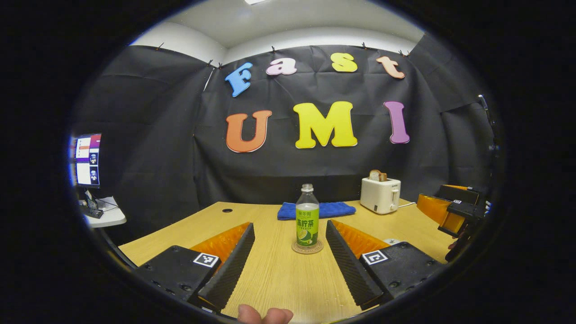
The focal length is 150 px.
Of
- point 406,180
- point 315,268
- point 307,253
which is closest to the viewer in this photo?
point 315,268

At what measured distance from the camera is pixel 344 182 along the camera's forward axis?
28.14 inches

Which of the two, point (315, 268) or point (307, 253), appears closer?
point (315, 268)

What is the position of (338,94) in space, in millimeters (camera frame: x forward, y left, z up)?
(725, -302, 479)

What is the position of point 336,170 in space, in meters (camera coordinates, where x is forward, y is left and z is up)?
(0.713, -0.253, -0.031)

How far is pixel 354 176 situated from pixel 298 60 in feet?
3.218

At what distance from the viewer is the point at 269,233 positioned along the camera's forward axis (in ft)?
1.387

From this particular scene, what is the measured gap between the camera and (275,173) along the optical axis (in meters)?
0.760

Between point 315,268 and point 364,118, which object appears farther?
point 364,118

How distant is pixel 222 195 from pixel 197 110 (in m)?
0.741

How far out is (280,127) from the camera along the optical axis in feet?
2.550

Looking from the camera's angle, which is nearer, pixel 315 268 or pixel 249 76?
pixel 315 268

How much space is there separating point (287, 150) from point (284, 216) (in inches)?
15.23

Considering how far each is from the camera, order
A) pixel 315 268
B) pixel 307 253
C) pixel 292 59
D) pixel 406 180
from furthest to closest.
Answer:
pixel 292 59 → pixel 406 180 → pixel 307 253 → pixel 315 268

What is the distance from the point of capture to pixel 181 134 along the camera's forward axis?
0.747 metres

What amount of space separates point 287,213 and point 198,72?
137.0cm

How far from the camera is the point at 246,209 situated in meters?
0.675

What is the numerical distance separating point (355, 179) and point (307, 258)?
1.835 ft

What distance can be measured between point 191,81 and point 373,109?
4.321 ft

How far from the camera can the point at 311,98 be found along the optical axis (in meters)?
0.747

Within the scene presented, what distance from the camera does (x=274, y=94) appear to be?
799 millimetres

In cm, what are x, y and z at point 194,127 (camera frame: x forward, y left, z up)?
(85.1, 67.5, 31.1)

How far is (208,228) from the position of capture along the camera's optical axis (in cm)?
41.5
